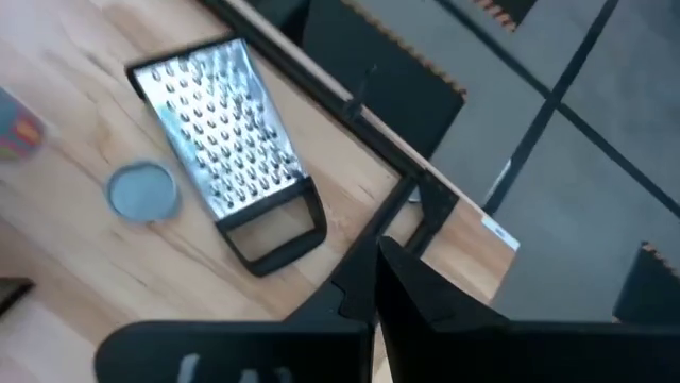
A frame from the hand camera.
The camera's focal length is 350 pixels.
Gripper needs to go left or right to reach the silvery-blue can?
left

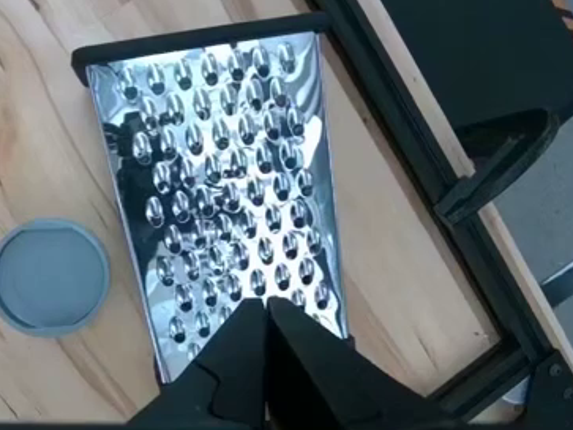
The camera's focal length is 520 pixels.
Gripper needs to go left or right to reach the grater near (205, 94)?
left

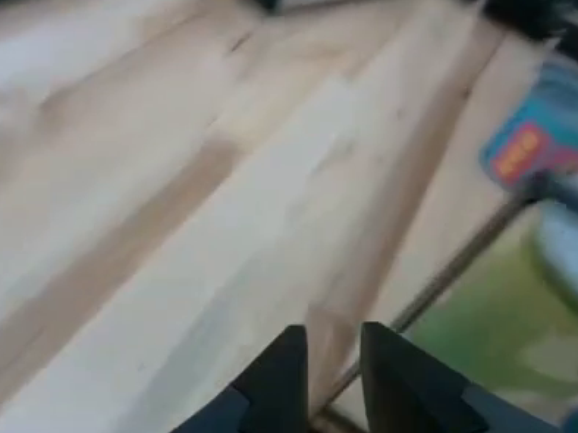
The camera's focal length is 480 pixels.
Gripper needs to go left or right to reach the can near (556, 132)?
right

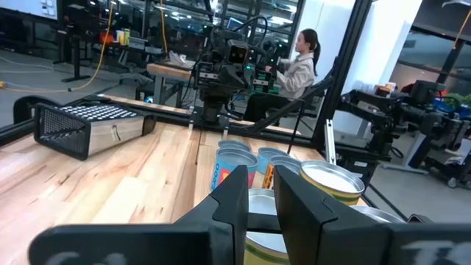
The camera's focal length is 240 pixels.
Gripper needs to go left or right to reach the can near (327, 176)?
right

